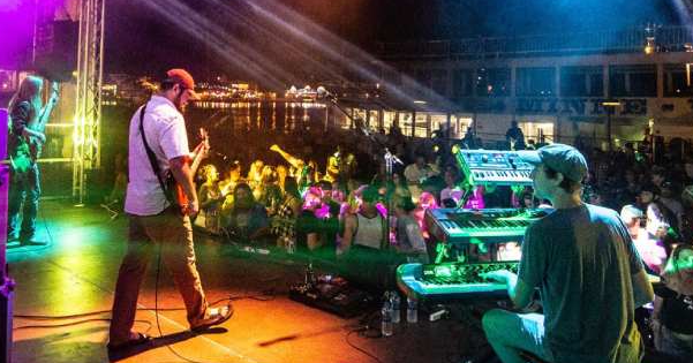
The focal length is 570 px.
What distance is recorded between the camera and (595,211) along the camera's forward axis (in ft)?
11.0

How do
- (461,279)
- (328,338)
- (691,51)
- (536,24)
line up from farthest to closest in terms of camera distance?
(536,24) → (691,51) → (328,338) → (461,279)

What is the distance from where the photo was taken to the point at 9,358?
2976mm

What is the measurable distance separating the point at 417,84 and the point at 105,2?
32486 millimetres

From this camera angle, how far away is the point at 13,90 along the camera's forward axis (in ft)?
33.1

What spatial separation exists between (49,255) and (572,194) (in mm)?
6202

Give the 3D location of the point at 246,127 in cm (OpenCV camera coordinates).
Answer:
(-410, -218, 2221)

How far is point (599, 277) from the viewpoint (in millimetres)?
3250

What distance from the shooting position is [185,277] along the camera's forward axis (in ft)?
15.4

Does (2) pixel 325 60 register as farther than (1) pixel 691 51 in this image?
Yes

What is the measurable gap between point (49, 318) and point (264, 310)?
6.51ft

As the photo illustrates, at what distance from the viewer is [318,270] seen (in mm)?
7046

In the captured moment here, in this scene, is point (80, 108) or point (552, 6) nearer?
point (80, 108)

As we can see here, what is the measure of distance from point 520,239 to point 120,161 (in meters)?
8.66

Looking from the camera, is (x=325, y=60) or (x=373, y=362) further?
(x=325, y=60)

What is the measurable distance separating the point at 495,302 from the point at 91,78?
8596 millimetres

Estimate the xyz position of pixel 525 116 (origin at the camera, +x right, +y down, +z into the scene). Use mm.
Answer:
(9661, -3752, 33522)

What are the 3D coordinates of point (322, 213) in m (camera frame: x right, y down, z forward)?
(-0.41, 0.45, 8.34)

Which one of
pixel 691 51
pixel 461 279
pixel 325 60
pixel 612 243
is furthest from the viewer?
pixel 325 60

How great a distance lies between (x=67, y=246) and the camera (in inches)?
291

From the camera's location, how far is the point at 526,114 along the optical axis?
110 ft

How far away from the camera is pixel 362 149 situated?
719 inches

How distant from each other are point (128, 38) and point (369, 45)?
32.5m
